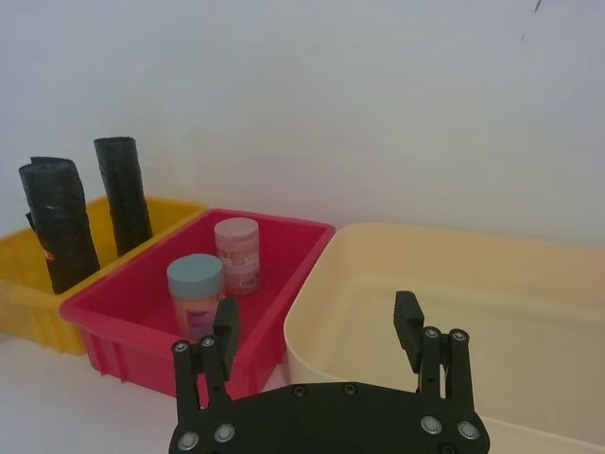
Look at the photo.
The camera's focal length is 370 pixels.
Say which is more distant from the camera: the spot at (288,142) or the spot at (180,323). the spot at (288,142)
Let me know the depth of the spot at (530,199). Answer in m. A rough figure will do. approximately 0.40 metres
At what distance from the camera does the spot at (475,147) appear in m? A rough figure will do. approximately 0.40 metres
distance camera the spot at (485,232)
Answer in m. A rough figure will do. approximately 0.44 metres
depth of the spot at (303,197)
Answer in m. A rough figure will do. approximately 0.51 metres
Report the depth value at the spot at (10,284). Answer in m. A rough figure will do. approximately 0.33 metres
how far between the spot at (180,323) and the spot at (10,284)
Answer in m. A rough figure will do. approximately 0.16 metres
